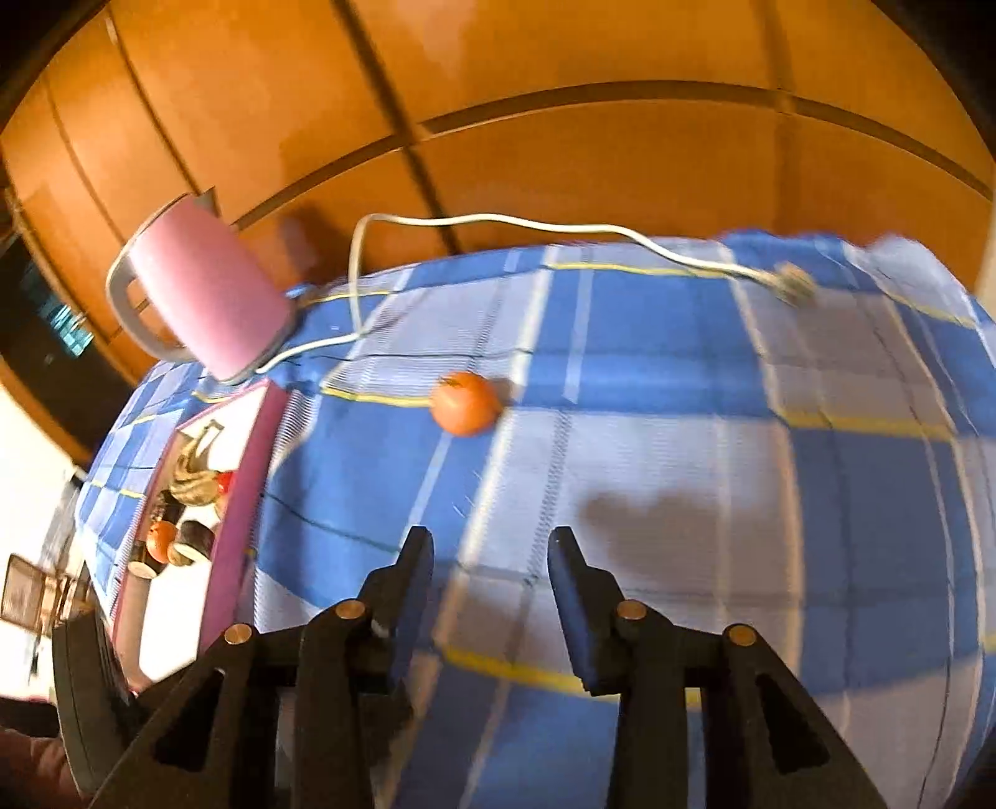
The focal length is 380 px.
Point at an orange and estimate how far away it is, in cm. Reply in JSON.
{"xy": [465, 406], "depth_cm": 22.6}
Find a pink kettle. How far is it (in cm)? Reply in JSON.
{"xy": [202, 279], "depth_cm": 30.2}
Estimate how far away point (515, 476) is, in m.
0.215
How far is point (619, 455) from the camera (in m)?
0.203
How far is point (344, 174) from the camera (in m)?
0.352
